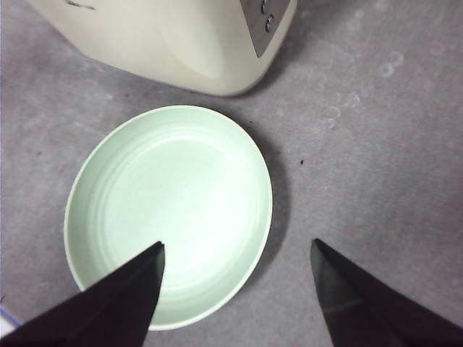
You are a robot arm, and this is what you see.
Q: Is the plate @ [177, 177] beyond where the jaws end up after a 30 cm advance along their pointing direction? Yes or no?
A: No
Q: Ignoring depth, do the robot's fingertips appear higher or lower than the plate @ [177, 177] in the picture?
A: Lower
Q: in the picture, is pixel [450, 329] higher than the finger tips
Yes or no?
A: No
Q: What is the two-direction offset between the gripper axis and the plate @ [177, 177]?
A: Left 6.0 cm, down 5.0 cm
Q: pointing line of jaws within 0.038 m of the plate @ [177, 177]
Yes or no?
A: No
